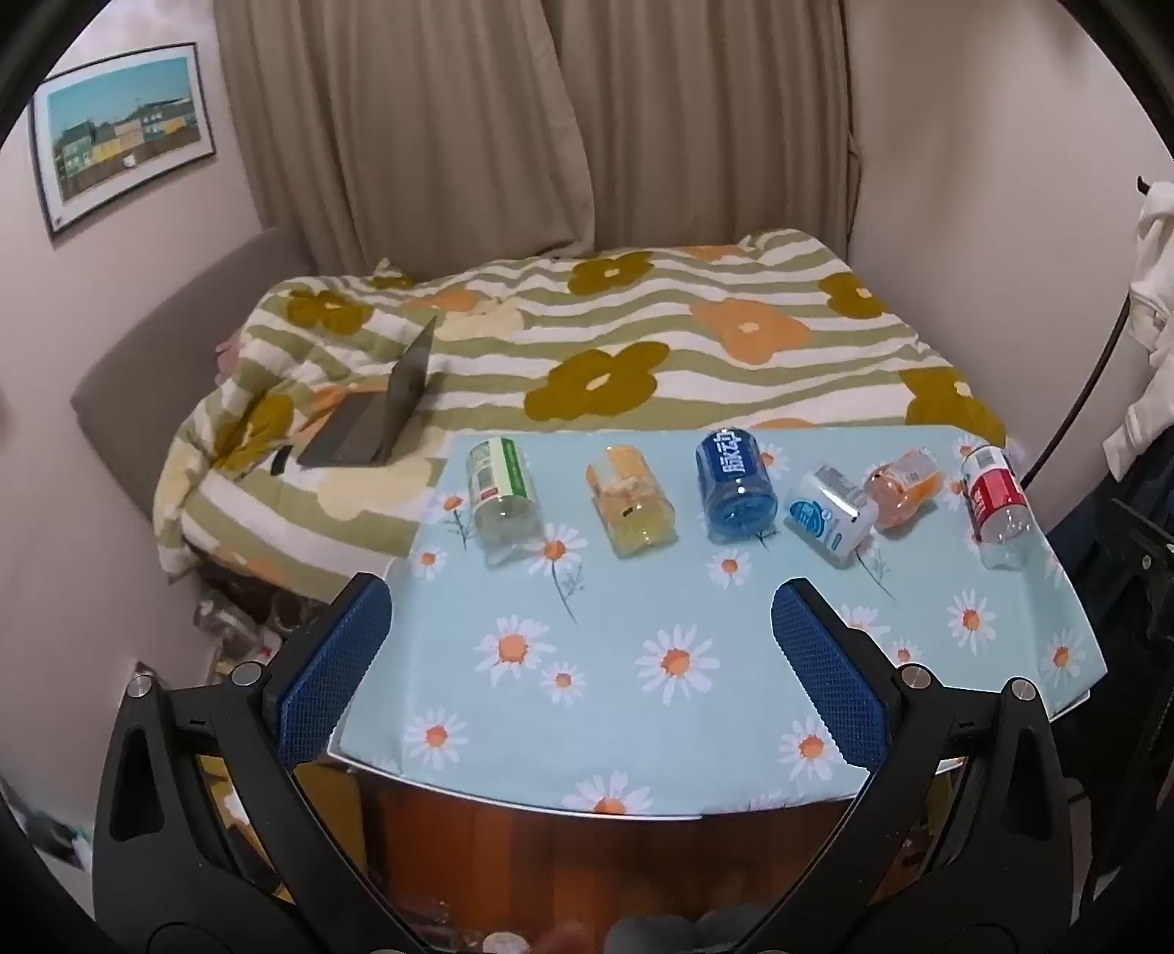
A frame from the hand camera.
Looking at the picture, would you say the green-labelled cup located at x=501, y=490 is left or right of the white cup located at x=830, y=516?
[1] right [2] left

[2]

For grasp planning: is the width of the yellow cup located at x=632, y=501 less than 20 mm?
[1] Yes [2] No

[2]

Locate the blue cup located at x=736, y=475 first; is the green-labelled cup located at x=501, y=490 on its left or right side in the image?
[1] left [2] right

[1]

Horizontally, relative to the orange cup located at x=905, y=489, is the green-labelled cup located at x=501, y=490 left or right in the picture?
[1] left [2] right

[1]

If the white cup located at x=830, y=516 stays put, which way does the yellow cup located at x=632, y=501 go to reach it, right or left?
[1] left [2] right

[2]

